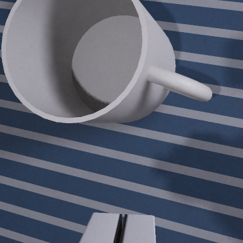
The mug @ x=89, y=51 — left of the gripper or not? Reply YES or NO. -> YES
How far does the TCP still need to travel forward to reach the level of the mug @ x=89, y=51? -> ~19.5 cm
